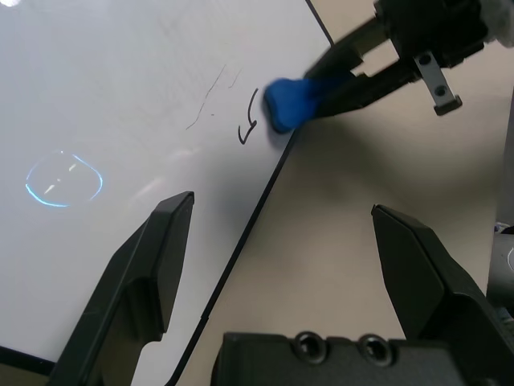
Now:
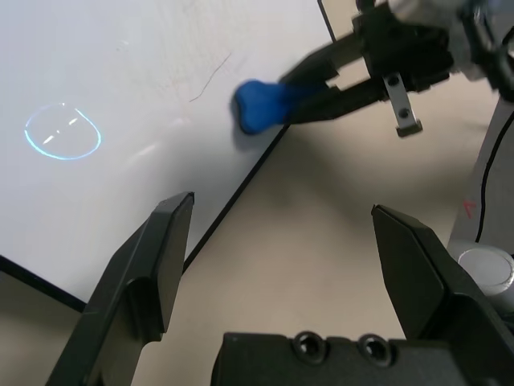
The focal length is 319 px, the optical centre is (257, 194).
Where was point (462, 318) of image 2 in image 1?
on the gripper
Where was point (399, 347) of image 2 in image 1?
on the gripper
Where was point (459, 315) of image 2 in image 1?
on the gripper
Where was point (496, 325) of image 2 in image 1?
on the gripper
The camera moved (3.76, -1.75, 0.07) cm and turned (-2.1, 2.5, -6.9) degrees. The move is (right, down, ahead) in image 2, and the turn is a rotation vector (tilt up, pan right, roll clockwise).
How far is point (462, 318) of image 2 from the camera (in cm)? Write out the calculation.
Match in image 1: it moves with the camera, so can't triangulate
Estimated depth ≈ 7.8 cm
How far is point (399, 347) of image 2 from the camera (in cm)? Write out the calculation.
Match in image 1: it moves with the camera, so can't triangulate
Estimated depth ≈ 6.1 cm
